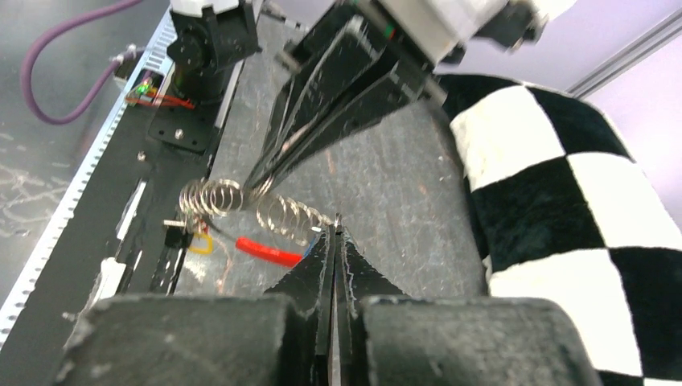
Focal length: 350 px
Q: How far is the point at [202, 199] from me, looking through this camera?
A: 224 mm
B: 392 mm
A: A
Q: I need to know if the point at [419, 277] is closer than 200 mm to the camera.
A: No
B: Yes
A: A
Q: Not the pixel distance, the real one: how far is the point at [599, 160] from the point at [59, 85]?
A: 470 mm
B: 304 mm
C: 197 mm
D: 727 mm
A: D
